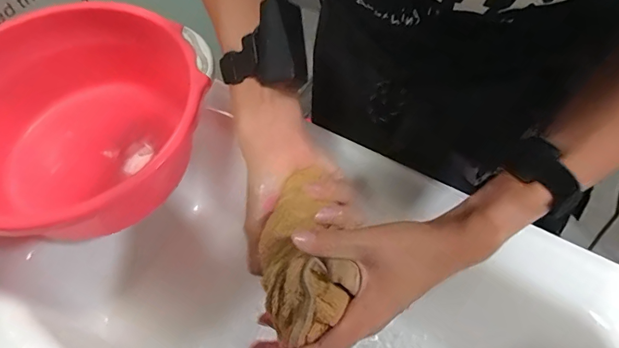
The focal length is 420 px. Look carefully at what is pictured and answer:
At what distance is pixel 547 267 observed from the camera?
0.49m

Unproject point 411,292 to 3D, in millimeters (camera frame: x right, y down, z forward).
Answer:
(76, 89, 324)

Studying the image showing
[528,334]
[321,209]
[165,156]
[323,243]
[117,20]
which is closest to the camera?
[323,243]

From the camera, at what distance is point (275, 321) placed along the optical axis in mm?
326

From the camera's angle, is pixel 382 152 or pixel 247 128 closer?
pixel 247 128

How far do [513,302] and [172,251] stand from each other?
17.57 inches

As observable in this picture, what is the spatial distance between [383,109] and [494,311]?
10.47 inches

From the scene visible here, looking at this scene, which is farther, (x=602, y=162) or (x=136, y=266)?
(x=136, y=266)

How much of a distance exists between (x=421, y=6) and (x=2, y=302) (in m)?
0.53

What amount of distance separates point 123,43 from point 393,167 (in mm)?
410

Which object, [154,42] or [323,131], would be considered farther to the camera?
[154,42]

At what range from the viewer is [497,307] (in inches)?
19.84

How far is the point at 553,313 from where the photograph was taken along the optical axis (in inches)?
18.48

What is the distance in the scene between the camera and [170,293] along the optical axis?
58.0 centimetres

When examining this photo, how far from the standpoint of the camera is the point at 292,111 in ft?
1.18

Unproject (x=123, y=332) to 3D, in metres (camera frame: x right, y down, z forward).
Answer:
(-0.239, 0.202, 0.530)

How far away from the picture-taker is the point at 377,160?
1.684 ft

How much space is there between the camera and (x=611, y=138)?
0.31 m

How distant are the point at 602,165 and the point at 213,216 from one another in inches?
16.92

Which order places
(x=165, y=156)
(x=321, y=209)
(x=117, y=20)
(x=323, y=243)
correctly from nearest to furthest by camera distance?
(x=323, y=243)
(x=321, y=209)
(x=165, y=156)
(x=117, y=20)

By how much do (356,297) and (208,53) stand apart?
1.030ft

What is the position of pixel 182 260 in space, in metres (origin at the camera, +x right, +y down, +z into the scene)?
(-0.188, 0.125, 0.606)

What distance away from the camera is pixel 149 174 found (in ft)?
1.29
